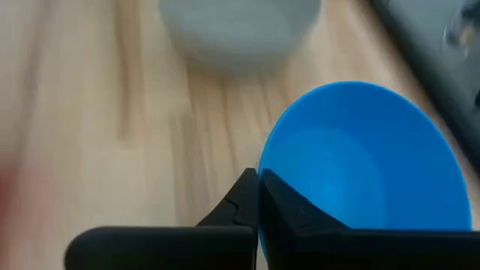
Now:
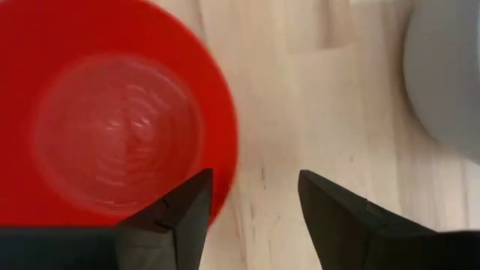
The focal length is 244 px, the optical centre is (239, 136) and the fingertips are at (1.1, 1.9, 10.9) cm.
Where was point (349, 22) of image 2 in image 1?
[142, 125]
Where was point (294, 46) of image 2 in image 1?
[94, 132]
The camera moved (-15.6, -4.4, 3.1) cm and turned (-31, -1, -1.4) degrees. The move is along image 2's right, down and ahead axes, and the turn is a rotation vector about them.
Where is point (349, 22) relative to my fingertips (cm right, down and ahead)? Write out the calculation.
Same point in image 1: (142, 125)
Lens distortion: small
With the camera's turn undone = (142, 125) rotated by (31, 1, 1.4) degrees = (130, -28)
Parallax in x = 130 − 349 = -219 px
Pixels from centre = 130 − 239 = -109 px
Depth = (focal length × move right − pixels from centre × move ahead) / parallax = (244 × (-15.6) − (-109) × 3.1) / (-219) = (-3806.4 − (-337.9)) / (-219) = -3468.5 / (-219) = 15.8 cm
Right of the camera = (x − centre x) × depth / focal length = (349 − 239) × 15.8 / 244 = 7.1 cm
Down from the camera = (y − centre y) × depth / focal length = (22 − 136) × 15.8 / 244 = -7.4 cm
From the fingertips = (right, down, depth) − fingertips = (7.1, -7.4, 15.8) − (1.1, 1.9, 10.9) = (6.0, -9.3, 4.9) cm
Would closing now pinch that exact spot? no
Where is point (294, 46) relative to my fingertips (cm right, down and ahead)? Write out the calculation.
Same point in image 1: (94, 132)
Lens distortion: small
With the camera's turn undone = (94, 132) rotated by (31, 1, 1.4) degrees = (76, -20)
Parallax in x = 76 − 294 = -218 px
Pixels from centre = 76 − 239 = -163 px
Depth = (focal length × move right − pixels from centre × move ahead) / parallax = (244 × (-15.6) − (-163) × 3.1) / (-218) = (-3806.4 − (-505.3)) / (-218) = -3301.1 / (-218) = 15.1 cm
Right of the camera = (x − centre x) × depth / focal length = (294 − 239) × 15.1 / 244 = 3.4 cm
Down from the camera = (y − centre y) × depth / focal length = (46 − 136) × 15.1 / 244 = -5.6 cm
From the fingertips = (right, down, depth) − fingertips = (3.4, -5.6, 15.1) − (1.1, 1.9, 10.9) = (2.3, -7.5, 4.2) cm
Would closing now pinch that exact spot? no
